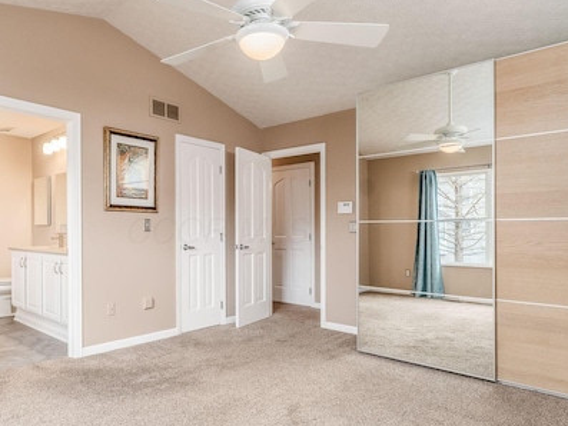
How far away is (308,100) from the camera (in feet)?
15.3

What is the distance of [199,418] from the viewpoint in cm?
233

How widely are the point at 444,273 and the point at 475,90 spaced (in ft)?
4.72

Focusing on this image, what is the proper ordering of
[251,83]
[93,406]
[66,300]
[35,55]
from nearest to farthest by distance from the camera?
[93,406] < [35,55] < [66,300] < [251,83]

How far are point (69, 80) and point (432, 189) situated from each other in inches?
127

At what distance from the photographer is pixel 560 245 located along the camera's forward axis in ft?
10.2

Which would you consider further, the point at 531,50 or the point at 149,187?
the point at 149,187

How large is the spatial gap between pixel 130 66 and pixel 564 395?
171 inches

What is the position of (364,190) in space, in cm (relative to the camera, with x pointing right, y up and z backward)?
(71, 20, -400)

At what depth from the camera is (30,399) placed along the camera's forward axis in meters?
2.41

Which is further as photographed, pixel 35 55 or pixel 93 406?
pixel 35 55

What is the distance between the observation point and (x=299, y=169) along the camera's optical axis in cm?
647

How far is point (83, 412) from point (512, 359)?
3.01 metres

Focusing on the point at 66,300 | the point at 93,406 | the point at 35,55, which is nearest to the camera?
the point at 93,406

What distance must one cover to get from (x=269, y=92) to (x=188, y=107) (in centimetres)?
91

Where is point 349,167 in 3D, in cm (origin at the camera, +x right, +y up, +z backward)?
(69, 50, -477)

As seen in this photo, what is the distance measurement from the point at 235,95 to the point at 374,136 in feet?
5.58

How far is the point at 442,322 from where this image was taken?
11.6 feet

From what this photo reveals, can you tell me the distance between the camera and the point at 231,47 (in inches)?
149

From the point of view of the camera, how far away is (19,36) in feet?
9.76

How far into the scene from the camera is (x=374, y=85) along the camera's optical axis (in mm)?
4224

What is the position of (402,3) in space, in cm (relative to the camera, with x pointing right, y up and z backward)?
(82, 150, -318)
